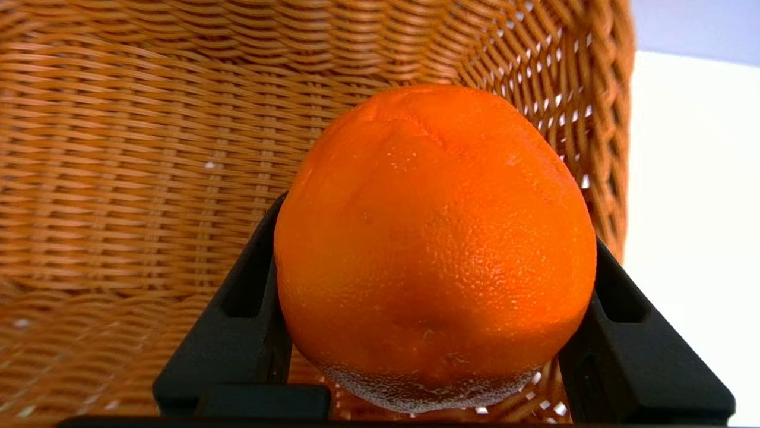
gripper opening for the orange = 65 millimeters
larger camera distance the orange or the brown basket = The brown basket
